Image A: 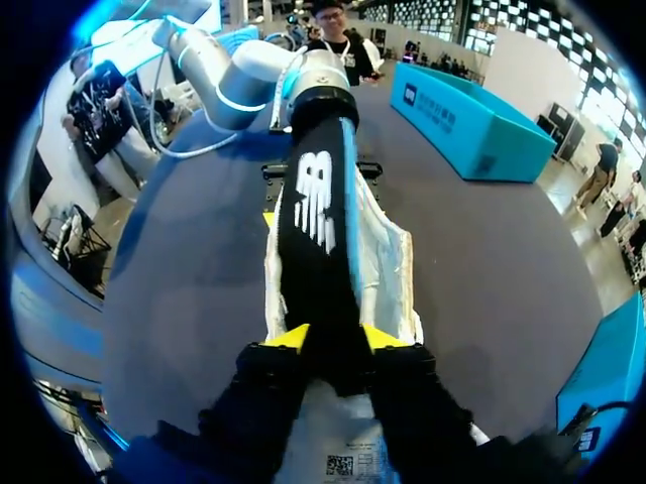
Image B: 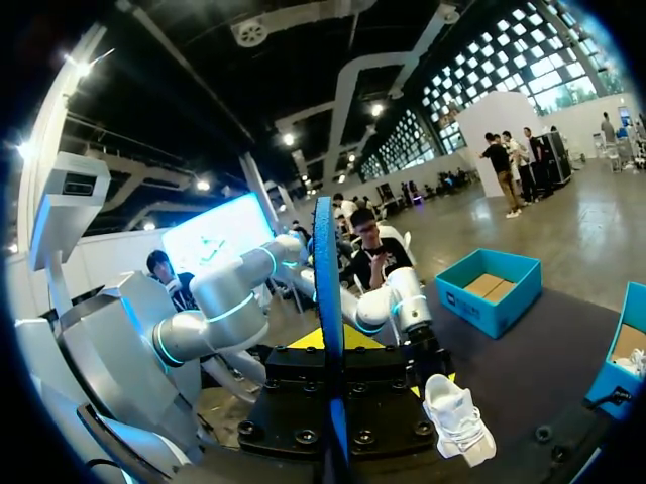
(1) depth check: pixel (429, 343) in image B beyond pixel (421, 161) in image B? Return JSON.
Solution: {"answer": false}
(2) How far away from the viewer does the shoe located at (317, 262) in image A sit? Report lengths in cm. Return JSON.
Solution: {"answer_cm": 11.6}
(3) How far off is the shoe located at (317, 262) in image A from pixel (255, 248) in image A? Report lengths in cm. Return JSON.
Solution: {"answer_cm": 14.5}
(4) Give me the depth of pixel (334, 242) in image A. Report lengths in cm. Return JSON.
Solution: {"answer_cm": 11.9}
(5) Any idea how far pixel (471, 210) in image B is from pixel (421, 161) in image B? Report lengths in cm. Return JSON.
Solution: {"answer_cm": 287.8}
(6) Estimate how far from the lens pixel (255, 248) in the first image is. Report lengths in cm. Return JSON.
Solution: {"answer_cm": 23.4}
